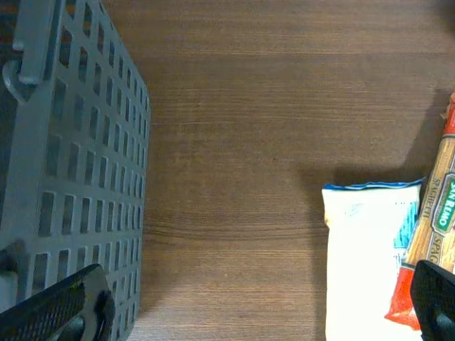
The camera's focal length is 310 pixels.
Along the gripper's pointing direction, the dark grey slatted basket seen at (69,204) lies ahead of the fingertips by 100 mm.
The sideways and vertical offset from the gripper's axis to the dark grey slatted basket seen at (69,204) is 126 mm left and 36 mm down.
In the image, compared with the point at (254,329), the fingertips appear higher.
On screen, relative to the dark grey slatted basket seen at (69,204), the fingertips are lower.
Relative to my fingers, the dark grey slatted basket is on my left.
